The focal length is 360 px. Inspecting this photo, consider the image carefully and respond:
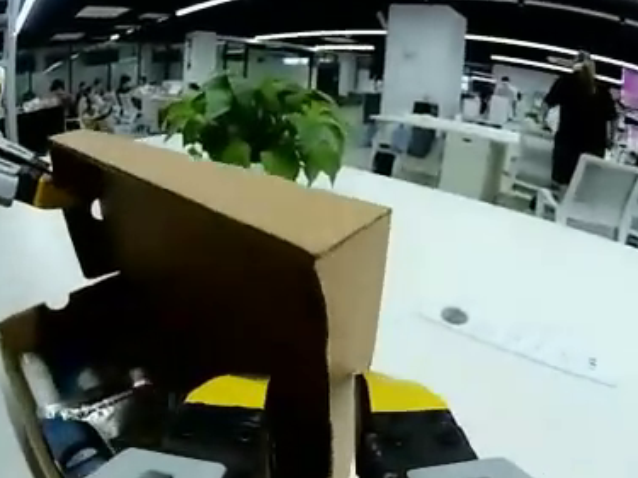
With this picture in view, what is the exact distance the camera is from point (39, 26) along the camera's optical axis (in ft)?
12.536

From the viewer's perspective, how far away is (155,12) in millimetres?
4659

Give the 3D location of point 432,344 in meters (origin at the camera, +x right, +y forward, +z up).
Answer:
(0.138, 0.411, -0.130)

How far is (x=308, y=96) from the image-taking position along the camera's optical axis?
0.640 meters

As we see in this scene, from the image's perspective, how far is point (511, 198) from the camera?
2.834m

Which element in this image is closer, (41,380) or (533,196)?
(41,380)

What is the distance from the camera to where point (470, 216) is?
0.837 m

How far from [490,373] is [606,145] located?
8.274 ft

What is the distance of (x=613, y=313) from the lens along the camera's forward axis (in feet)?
1.449

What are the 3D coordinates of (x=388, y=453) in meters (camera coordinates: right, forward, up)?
(0.015, 0.067, -0.046)

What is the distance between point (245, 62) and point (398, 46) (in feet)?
8.141

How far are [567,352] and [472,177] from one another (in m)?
2.803

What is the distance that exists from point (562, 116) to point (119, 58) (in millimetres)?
6303

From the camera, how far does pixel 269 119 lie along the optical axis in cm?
60.3

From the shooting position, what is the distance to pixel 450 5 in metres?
4.568

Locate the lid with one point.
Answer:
[222, 250]

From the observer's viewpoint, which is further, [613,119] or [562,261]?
[613,119]

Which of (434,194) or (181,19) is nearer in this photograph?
(434,194)
